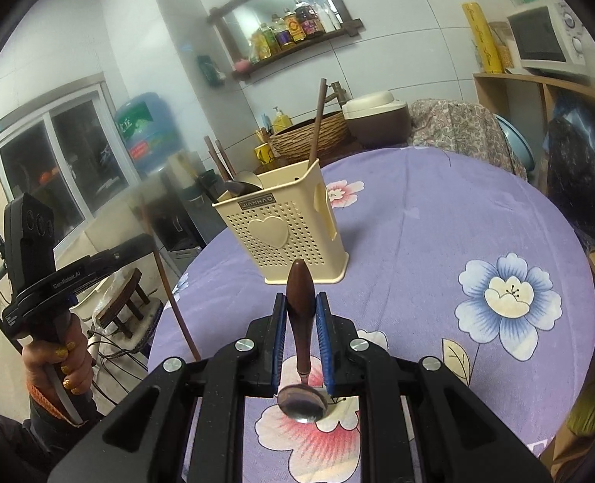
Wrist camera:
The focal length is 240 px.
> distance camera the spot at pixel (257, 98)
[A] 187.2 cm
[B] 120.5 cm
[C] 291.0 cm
B
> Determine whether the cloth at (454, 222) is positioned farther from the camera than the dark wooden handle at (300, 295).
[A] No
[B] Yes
B
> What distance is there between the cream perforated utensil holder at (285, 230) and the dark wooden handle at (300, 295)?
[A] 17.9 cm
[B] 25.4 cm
A
